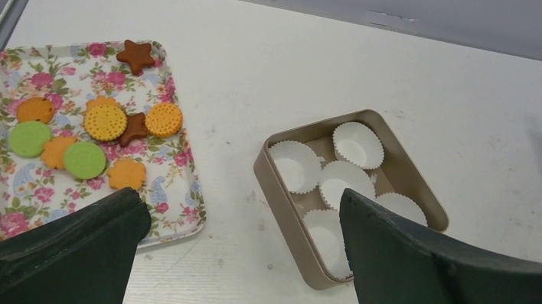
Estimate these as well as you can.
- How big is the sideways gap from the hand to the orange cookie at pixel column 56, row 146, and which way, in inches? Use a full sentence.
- The arm's lateral step to align the jaws with the orange cookie at pixel column 56, row 146 is 8.6 inches left.
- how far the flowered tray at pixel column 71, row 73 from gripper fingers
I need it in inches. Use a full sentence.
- The separation between the fingertips and the flowered tray at pixel column 71, row 73 measures 15.6 inches.
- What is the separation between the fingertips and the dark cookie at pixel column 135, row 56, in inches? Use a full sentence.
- Measured at the fingertips, my distance to the dark cookie at pixel column 135, row 56 is 14.9 inches.
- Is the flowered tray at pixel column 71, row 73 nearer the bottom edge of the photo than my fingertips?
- No.
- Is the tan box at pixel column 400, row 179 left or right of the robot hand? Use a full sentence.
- Aligning the TCP with the tan box at pixel column 400, row 179 requires a shift to the right.
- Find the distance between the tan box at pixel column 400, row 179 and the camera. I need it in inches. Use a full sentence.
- The distance between the lens and the tan box at pixel column 400, row 179 is 17.8 inches.
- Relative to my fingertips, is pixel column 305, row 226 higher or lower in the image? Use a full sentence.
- Pixel column 305, row 226 is lower in the image.
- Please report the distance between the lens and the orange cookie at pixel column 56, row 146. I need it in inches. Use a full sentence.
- Along the camera's viewing axis, the orange cookie at pixel column 56, row 146 is 14.8 inches out.
